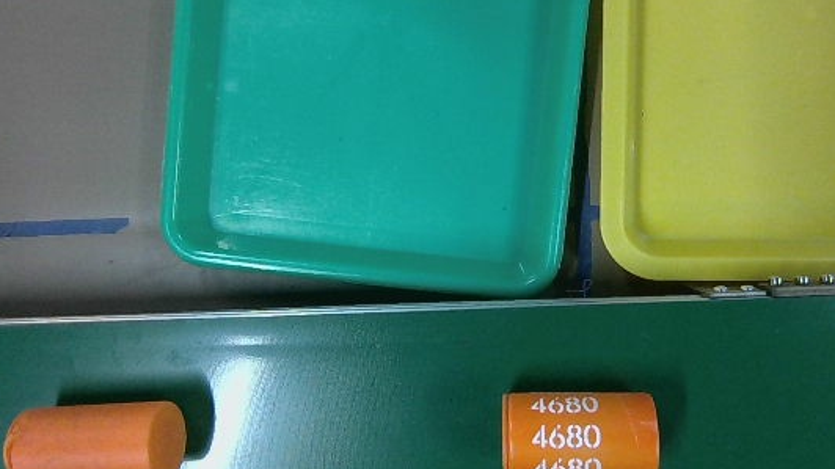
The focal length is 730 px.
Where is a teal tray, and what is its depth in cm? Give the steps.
Pixel: (380, 39)
Edges: (175, 61), (577, 92)
Size in the image = sqrt((577 - 175)^2 + (92 - 61)^2) = 403 px
Physical size: about 24.9 cm
Depth = focal length * physical size / size in the image = 730 * 24.9 / 403 = 45.1 cm
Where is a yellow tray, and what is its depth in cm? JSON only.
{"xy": [793, 33], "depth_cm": 45.7}
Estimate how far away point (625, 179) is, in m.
0.45
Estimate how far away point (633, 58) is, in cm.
45.1
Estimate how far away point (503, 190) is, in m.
0.47
